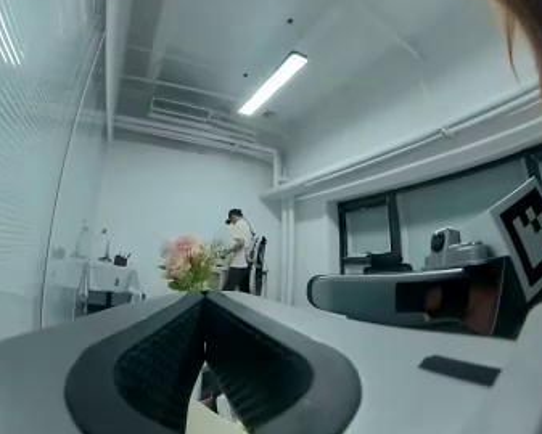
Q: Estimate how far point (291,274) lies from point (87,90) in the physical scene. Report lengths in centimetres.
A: 389.5
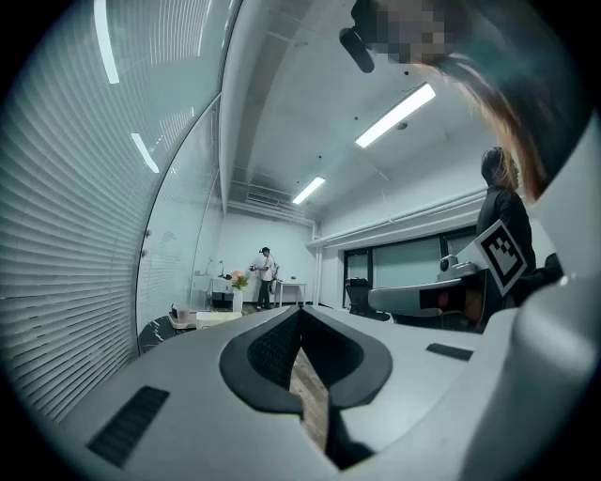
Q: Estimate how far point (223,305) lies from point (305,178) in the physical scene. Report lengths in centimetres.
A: 393.0
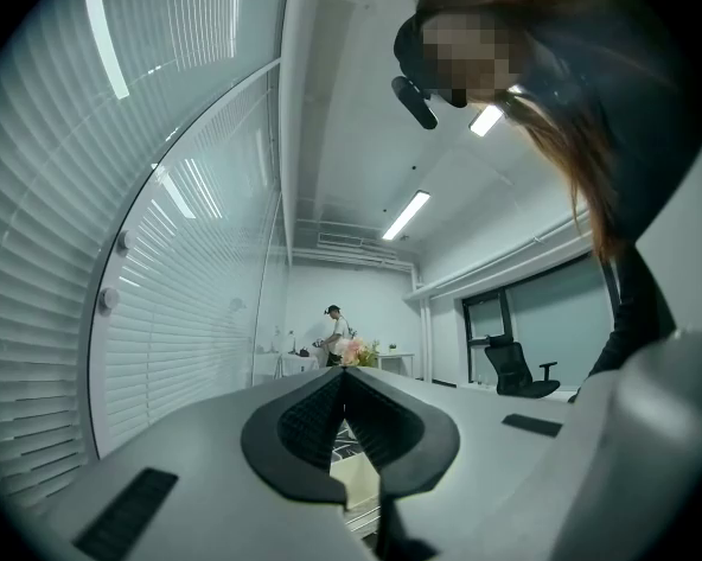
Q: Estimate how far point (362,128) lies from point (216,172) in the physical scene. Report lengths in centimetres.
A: 217.0
